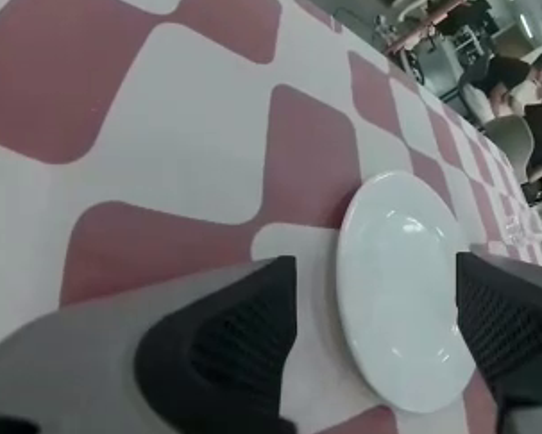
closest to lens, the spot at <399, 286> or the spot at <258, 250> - The spot at <258, 250>
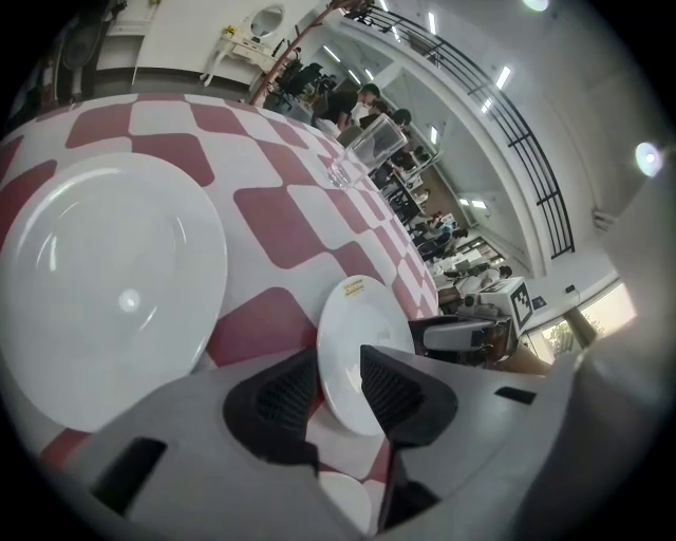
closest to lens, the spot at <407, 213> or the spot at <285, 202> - The spot at <285, 202>
